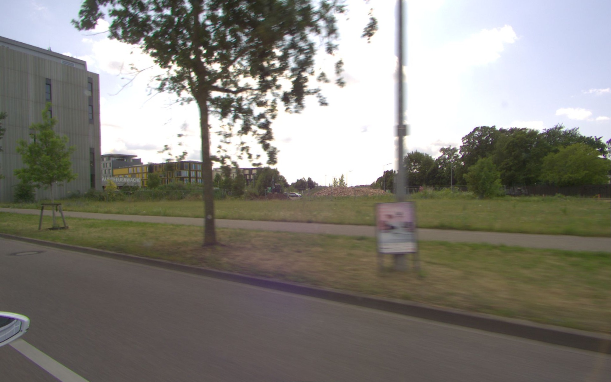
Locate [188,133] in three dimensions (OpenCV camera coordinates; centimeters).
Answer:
(-398, -205, 1058)

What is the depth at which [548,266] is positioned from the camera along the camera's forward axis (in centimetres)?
601

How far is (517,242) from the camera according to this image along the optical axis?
857 centimetres

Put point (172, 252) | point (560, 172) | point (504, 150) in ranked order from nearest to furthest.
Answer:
1. point (172, 252)
2. point (560, 172)
3. point (504, 150)

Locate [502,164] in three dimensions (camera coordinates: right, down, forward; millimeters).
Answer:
(37868, -5923, 60225)

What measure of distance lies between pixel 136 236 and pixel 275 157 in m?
5.65

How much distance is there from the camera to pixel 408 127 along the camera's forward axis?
5665 millimetres

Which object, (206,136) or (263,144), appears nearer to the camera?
(206,136)

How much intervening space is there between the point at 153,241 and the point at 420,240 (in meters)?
7.86

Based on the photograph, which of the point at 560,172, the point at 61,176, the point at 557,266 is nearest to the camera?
the point at 557,266

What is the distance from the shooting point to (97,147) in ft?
195

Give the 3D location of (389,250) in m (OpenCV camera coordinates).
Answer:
(1.50, 0.91, 5.56)

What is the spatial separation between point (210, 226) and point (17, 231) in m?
10.1

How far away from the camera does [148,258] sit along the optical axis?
23.9 feet

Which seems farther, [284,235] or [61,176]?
[61,176]

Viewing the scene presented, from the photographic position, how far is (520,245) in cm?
788

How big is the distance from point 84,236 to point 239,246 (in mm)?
6338

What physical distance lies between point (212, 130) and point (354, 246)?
4.98 meters

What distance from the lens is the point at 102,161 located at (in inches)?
2375

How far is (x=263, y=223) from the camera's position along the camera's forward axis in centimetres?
1422

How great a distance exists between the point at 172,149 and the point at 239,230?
3585 millimetres

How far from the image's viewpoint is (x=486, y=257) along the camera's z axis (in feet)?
22.7

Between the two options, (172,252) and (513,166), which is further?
(513,166)
